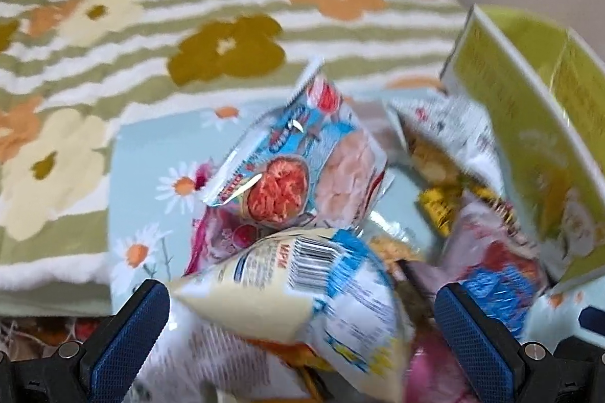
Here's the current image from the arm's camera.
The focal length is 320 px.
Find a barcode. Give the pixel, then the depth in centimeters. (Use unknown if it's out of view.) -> (x=313, y=262), 14.3 centimetres
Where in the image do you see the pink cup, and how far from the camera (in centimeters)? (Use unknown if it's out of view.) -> unknown
